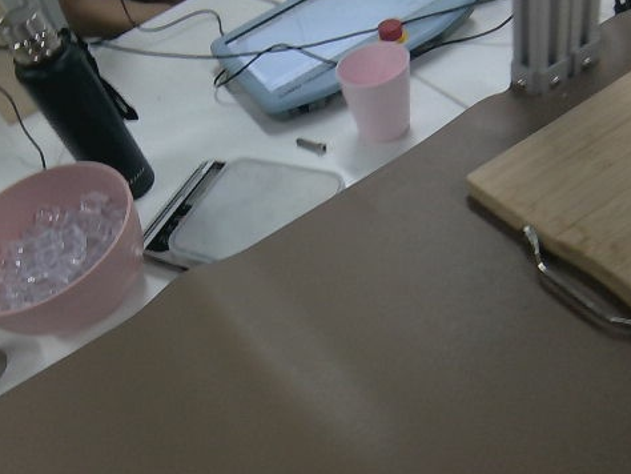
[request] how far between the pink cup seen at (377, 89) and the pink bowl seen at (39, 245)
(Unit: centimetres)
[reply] approximately 34.3 cm
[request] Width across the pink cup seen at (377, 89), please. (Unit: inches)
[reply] approximately 2.4 in
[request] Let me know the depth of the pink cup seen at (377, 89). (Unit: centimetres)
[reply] approximately 55.8 cm
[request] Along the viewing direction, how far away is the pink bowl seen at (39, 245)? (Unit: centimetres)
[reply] approximately 57.8 cm
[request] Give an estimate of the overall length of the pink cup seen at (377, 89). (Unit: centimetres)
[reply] approximately 9.8 cm
